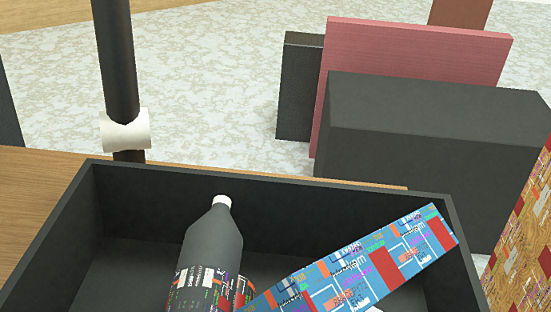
- the bottle at x=203, y=278 camera distance (centimeters): 63.5
- which nearer the spot at pixel x=135, y=202 vs the box at x=333, y=288: box at x=333, y=288
- depth to the spot at pixel x=439, y=65 (centimeters): 206.8
